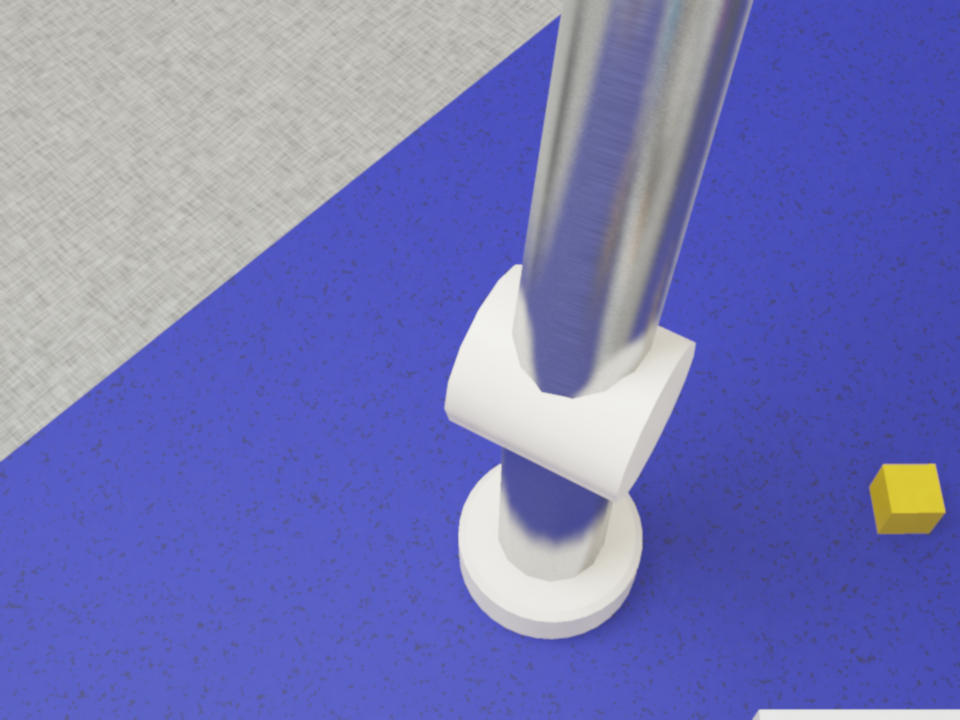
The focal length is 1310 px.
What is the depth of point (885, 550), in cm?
73.4
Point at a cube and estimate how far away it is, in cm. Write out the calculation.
Pixel: (906, 499)
Edges: (872, 500), (941, 497)
Apparent span = sqrt((941 - 872)**2 + (500 - 497)**2) = 69 px
Physical span ~ 3.8 cm
Depth = focal length * physical span / apparent span = 1310 * 3.8 / 69 = 72.1 cm
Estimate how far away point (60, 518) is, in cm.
74.1
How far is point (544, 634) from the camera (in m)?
0.70
